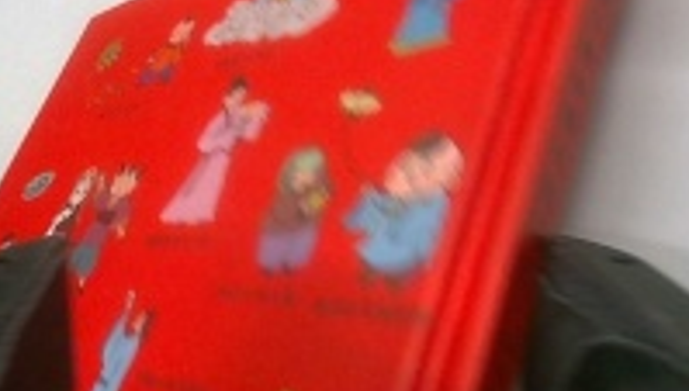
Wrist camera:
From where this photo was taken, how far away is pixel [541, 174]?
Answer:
9.2 cm
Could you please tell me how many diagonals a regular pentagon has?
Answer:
A regular pentagon has five diagonals.
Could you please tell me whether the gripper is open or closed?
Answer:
Open, with its fingers apart
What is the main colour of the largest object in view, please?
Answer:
Red
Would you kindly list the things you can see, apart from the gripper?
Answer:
A hardback book with illustrated figures, and a pale background
